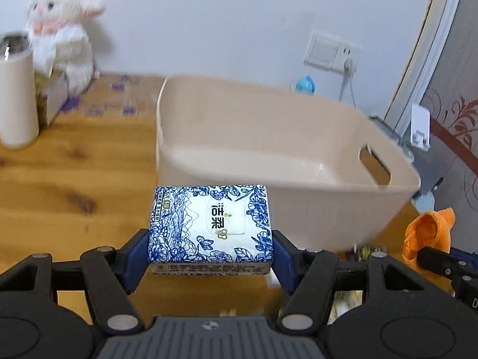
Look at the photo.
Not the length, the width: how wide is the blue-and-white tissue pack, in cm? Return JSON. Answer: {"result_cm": 5.7}
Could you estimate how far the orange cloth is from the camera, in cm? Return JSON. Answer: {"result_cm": 19.3}
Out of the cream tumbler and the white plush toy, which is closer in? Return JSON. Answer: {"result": "cream tumbler"}
